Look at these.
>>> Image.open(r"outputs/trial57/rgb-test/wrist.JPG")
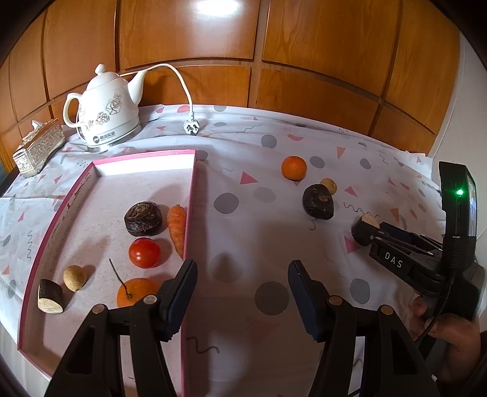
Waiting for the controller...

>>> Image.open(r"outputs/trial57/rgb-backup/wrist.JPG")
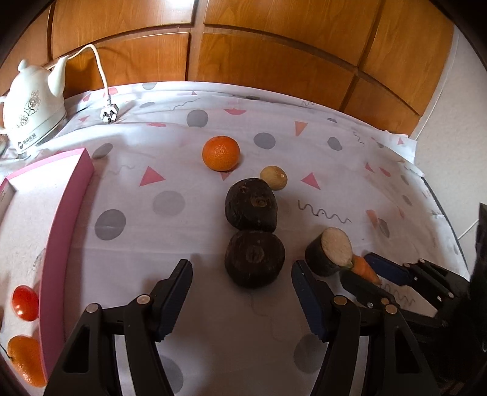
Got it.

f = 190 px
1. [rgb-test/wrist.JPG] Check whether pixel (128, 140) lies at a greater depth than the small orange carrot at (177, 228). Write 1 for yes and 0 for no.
1
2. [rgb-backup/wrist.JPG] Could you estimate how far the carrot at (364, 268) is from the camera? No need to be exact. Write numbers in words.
one hundred thirty-seven millimetres
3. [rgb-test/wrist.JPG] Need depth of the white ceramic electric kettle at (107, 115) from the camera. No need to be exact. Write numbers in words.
two hundred sixty-nine millimetres
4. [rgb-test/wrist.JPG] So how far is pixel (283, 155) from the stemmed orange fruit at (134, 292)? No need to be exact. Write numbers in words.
three hundred fourteen millimetres
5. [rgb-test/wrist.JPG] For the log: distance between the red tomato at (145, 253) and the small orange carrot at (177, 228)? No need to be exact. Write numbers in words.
forty-two millimetres
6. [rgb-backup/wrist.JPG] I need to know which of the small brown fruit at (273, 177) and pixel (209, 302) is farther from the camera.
the small brown fruit at (273, 177)
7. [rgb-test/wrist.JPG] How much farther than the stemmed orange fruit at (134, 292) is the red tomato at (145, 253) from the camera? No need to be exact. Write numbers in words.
thirty-six millimetres
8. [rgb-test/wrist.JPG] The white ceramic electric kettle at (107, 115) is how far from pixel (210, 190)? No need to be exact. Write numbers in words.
two hundred ninety-two millimetres
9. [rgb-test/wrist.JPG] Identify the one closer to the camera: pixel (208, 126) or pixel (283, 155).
pixel (283, 155)
